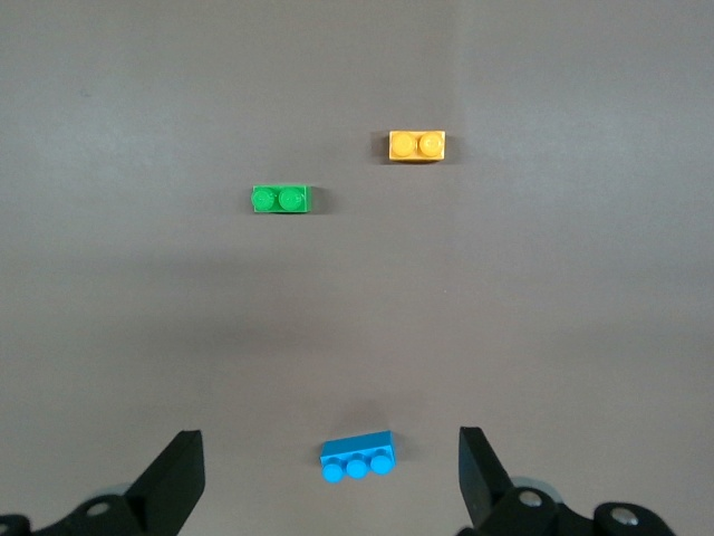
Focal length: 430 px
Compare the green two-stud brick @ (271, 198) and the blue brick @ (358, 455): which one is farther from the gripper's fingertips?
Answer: the blue brick
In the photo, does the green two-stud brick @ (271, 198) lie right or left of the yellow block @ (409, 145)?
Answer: left
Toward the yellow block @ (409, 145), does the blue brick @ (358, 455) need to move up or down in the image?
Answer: up
